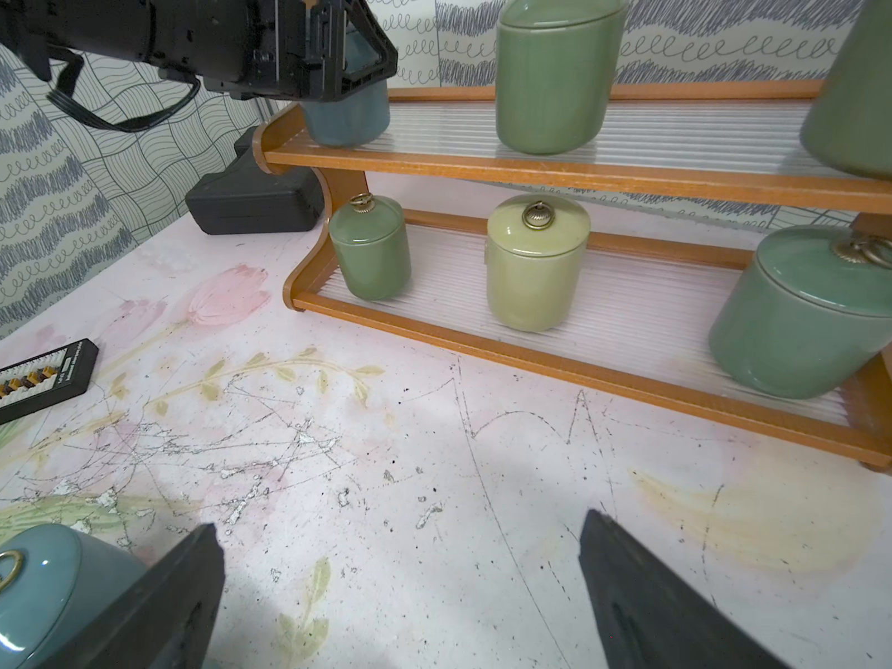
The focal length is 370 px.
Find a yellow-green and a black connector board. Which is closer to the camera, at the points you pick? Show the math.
Yellow-green: at (536, 265), depth: about 28.8 cm
Black connector board: at (16, 389), depth: about 40.4 cm
Depths: 28.8 < 40.4
Closer: yellow-green
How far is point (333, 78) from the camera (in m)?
0.23
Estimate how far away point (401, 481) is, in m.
0.29
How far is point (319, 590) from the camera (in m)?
0.25
